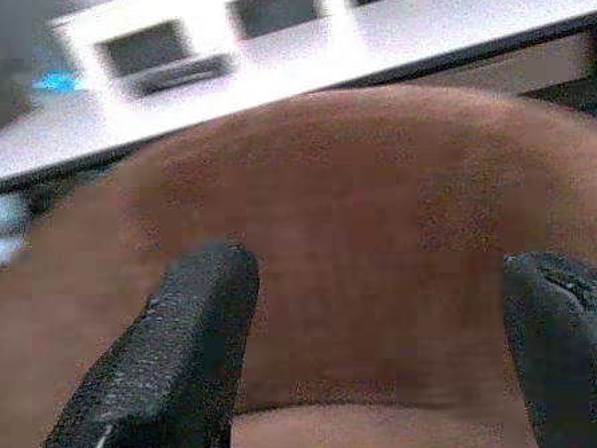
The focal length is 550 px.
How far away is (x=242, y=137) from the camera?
68.3 centimetres

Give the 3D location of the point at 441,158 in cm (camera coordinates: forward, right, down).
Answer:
(55.9, 14.8, -6.8)

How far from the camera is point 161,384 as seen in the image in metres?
0.06

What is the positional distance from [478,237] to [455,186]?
0.186 feet

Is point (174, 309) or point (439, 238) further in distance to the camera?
point (439, 238)

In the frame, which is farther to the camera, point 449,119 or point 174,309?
point 449,119

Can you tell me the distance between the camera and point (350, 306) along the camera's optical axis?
637 mm

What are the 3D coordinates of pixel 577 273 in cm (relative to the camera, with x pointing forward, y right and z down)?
(7.9, 4.2, 0.7)

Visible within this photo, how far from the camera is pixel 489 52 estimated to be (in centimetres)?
75.2

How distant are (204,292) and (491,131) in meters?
0.51

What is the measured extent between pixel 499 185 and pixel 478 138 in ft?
0.18

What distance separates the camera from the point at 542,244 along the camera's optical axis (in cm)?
47.1

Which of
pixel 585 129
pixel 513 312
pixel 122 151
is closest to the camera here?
pixel 513 312

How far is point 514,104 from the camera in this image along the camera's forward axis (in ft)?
1.77

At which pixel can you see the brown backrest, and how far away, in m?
(374, 190), 0.599 m

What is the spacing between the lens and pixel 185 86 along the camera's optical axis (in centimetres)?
106.4

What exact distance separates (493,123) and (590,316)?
504 millimetres

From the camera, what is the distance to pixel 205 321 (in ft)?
0.23
